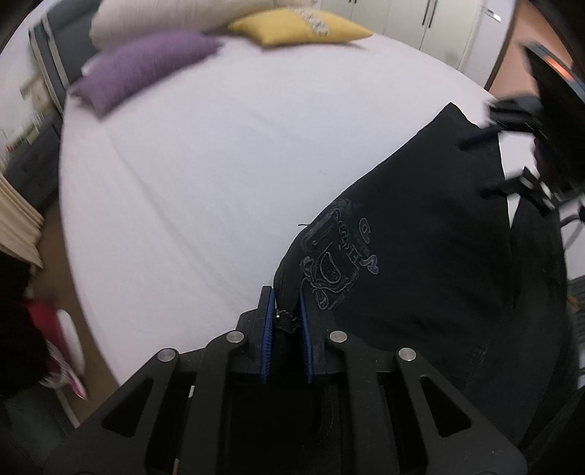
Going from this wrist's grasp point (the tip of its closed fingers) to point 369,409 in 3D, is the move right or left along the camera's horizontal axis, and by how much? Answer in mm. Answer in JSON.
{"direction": "right", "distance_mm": 21}

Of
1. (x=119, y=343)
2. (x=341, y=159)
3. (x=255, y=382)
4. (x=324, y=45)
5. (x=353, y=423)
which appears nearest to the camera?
(x=353, y=423)

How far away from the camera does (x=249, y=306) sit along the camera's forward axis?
8.53 inches

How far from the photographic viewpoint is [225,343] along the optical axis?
0.070 m

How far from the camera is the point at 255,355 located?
0.069 meters

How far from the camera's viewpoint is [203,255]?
0.793 feet

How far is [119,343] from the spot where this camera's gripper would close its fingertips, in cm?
21.8

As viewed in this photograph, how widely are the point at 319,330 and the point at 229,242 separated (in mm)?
188

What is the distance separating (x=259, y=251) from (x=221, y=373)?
192 mm

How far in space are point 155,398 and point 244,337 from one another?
3.9 cm

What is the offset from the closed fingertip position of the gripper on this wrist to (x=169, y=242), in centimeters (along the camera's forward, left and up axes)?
(11.8, 14.5, 2.8)

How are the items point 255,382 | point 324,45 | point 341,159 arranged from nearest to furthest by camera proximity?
1. point 255,382
2. point 341,159
3. point 324,45

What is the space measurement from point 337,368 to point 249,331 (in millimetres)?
36

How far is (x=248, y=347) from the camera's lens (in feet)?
0.240

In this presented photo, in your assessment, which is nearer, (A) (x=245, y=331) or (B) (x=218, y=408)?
(B) (x=218, y=408)

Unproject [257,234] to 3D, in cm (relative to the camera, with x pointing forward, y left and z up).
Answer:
(25.6, 3.5, 0.3)

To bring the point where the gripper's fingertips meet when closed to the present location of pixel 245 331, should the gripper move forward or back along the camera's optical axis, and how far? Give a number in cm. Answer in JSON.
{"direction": "back", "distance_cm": 4.9}

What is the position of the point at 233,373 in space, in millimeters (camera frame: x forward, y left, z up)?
(61, 18, -44)

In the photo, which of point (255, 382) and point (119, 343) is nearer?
point (255, 382)

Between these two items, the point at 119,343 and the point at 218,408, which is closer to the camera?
the point at 218,408

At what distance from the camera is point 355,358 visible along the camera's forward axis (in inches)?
2.50

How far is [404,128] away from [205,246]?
41.1 centimetres

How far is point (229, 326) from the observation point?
0.206m

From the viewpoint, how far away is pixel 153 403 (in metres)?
0.041

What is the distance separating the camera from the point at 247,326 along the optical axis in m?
0.085

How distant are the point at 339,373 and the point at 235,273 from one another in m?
0.186

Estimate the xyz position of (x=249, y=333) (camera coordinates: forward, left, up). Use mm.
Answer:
(80, 15, -37)
